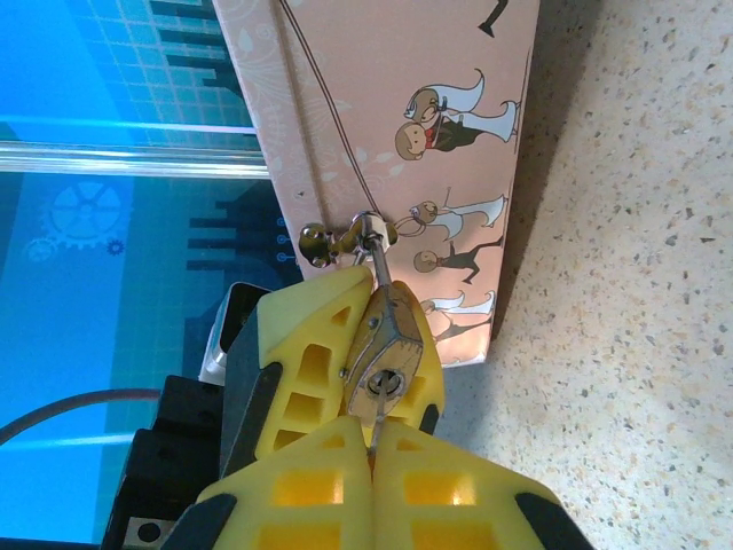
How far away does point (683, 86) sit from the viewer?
5.25 inches

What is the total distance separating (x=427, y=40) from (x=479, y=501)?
4.56 inches

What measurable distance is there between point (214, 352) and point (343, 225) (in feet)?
0.28

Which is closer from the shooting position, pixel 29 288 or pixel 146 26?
pixel 146 26

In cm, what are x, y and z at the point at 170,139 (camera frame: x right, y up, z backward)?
(-37.1, 26.3, -83.5)

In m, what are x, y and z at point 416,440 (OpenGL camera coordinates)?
(0.009, -0.029, -0.081)

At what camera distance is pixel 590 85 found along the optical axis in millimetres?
175

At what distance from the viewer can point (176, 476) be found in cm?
13.9

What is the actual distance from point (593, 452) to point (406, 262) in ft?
0.34

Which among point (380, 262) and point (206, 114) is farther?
point (206, 114)

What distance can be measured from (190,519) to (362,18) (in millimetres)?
120

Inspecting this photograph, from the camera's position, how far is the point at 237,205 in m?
0.87

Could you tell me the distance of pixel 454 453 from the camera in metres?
0.08

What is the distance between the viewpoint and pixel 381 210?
6.47 inches

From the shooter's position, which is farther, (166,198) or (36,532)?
(166,198)

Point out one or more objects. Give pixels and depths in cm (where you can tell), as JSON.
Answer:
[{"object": "small brass padlock", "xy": [384, 345], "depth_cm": 10.9}, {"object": "pink tin", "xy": [389, 127], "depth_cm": 14.2}, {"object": "thin silvery key", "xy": [377, 416]}]

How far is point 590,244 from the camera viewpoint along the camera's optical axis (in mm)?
175

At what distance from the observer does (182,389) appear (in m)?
0.17
